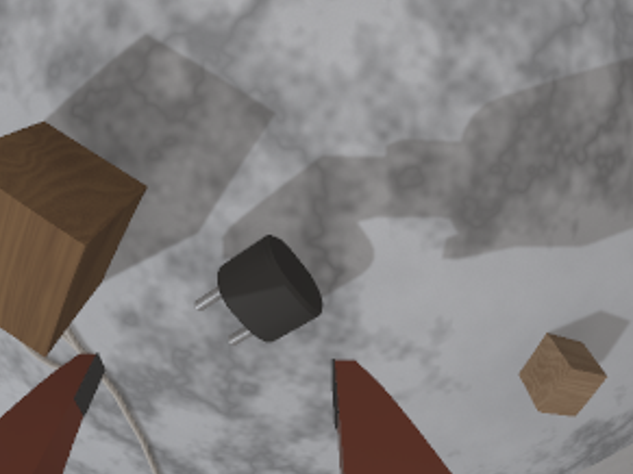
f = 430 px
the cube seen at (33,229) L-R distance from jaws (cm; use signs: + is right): -4.4
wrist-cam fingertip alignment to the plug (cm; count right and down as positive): [+1.7, -1.5]
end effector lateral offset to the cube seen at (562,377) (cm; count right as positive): +13.8
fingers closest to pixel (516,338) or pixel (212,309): pixel (212,309)
